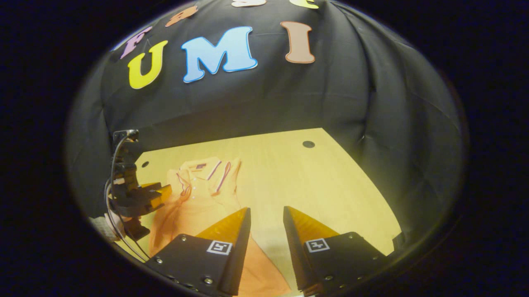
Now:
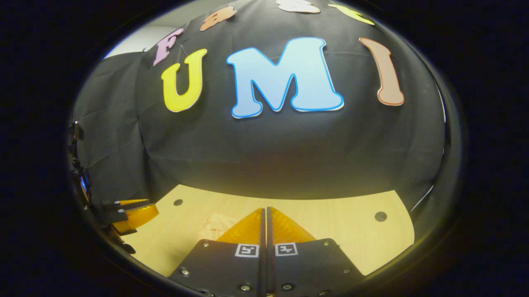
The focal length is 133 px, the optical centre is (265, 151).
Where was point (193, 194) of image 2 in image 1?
[156, 154]
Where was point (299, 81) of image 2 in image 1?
[229, 54]
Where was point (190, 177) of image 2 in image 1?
[153, 139]
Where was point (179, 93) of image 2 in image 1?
[143, 74]
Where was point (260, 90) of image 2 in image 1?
[203, 63]
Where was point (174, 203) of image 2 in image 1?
[142, 166]
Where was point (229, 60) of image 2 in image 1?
[183, 46]
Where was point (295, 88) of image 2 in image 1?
[226, 58]
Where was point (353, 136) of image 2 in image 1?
[268, 84]
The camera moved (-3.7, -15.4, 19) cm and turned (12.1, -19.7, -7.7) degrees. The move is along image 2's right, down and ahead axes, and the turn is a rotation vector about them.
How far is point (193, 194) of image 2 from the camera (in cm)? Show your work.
Match in image 1: (156, 154)
Lens distortion: too large to triangulate
Depth ≈ 56.6 cm
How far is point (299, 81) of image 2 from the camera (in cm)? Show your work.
Match in image 1: (229, 54)
Lens distortion: too large to triangulate
Depth ≈ 32.6 cm
